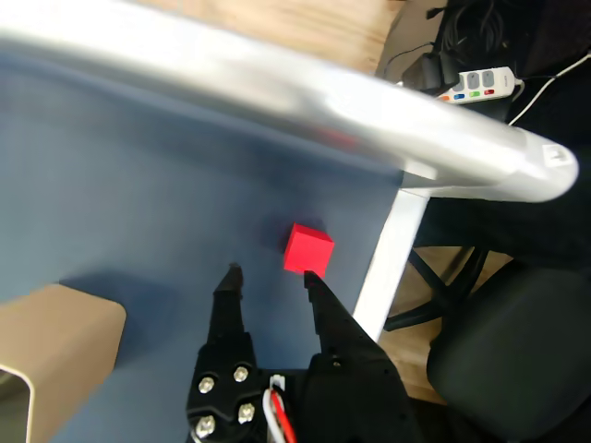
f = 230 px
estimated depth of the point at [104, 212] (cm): 19.0
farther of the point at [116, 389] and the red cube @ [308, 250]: point at [116, 389]
